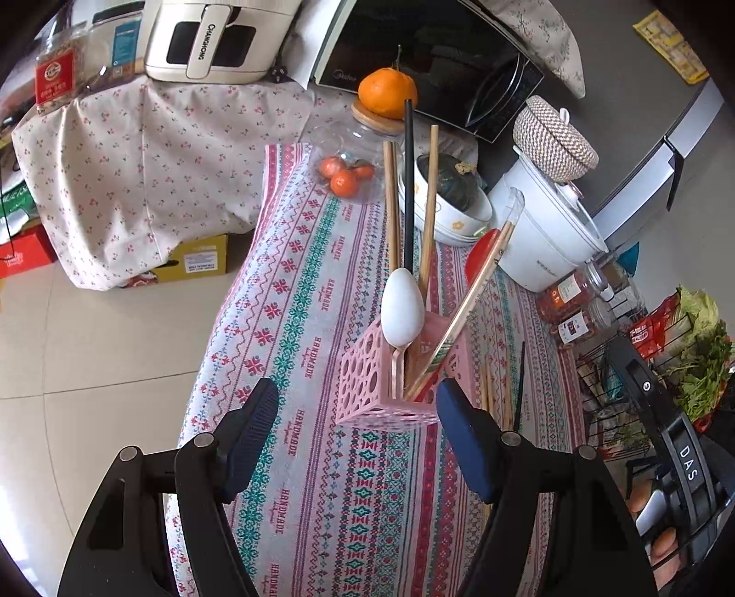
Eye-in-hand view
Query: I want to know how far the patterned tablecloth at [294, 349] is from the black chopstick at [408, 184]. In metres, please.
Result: approx. 0.175 meters
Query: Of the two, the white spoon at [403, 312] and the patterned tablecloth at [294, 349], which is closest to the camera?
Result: the white spoon
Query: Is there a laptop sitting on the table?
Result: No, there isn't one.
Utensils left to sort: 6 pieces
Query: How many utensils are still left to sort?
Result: There are 6 pieces left to sort.
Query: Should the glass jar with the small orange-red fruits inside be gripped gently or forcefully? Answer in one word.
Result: Gently
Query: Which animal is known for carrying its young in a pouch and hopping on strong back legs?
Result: The kangaroo is known for that.
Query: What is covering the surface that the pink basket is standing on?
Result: It is covered with a colorful patterned cloth that has bands of decorative motifs and the word HANDMADE on it.
